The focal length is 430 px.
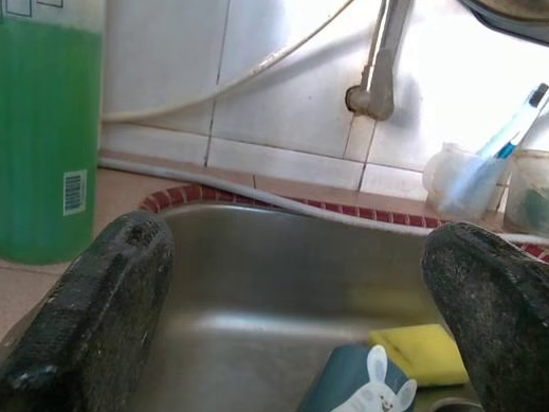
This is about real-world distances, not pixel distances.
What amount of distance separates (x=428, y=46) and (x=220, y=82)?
0.232 meters

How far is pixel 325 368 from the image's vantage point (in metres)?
0.348

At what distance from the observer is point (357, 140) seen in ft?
1.638

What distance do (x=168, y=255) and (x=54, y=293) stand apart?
3.3 centimetres

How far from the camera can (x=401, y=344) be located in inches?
18.00

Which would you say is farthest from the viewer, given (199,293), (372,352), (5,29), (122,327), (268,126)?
(268,126)

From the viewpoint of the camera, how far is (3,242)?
0.235 meters

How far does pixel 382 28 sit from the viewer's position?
1.406ft

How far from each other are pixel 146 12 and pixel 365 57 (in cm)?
23.4

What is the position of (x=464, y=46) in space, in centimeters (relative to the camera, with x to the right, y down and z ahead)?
(21.1, -17.7, 47.2)

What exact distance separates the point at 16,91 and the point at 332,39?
1.098 ft

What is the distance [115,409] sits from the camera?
0.070 meters

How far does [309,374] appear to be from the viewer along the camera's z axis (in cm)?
42.4

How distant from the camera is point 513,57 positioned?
483 millimetres

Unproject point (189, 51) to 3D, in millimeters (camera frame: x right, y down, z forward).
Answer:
(-89, -162, 443)

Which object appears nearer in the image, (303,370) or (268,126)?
(303,370)
